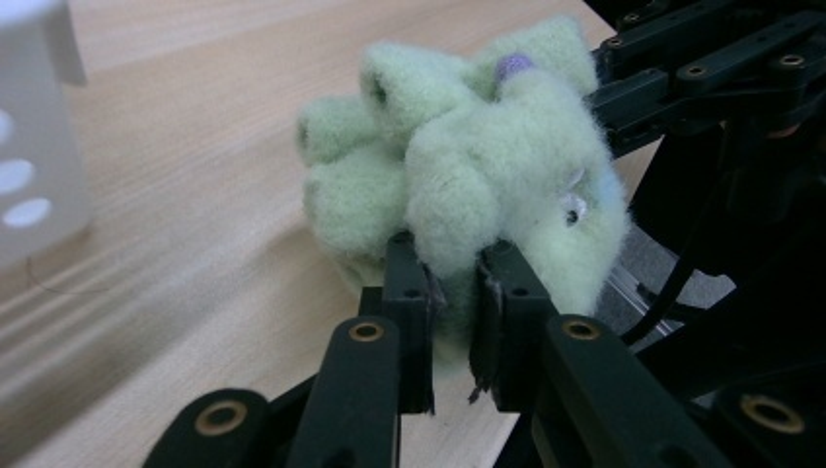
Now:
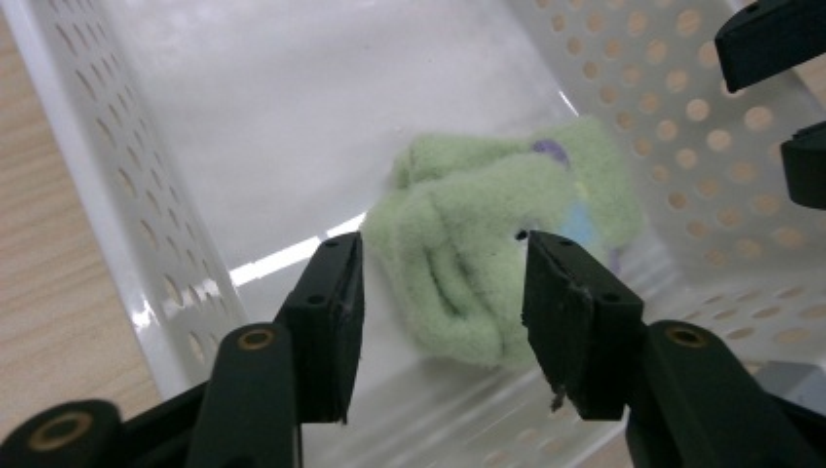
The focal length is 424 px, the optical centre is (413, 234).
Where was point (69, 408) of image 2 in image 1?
on the gripper
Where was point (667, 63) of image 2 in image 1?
out of view
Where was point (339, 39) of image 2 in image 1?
out of view
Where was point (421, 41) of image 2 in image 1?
out of view
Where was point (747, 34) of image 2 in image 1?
moved
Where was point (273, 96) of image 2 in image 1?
out of view
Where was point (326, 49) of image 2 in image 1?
out of view
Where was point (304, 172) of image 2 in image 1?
out of view
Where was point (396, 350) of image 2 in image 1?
out of view
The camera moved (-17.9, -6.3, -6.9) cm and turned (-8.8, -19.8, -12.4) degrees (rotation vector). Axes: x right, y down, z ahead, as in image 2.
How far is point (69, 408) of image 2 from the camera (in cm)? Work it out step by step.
Match in image 1: it moves with the camera, so can't triangulate
Estimated depth ~ 5.4 cm
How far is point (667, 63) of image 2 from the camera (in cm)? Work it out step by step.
Match in image 1: out of view, so can't triangulate
Estimated depth ~ 17.5 cm
